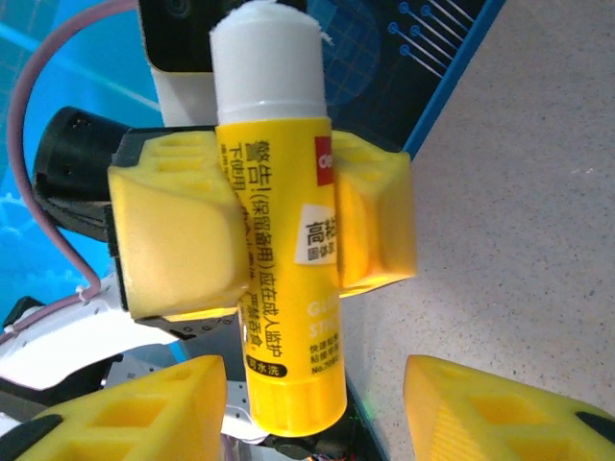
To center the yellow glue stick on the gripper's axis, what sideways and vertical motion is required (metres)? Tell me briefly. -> 0.008 m left and 0.058 m up.
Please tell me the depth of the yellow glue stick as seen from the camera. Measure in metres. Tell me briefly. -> The yellow glue stick sits about 0.073 m away.
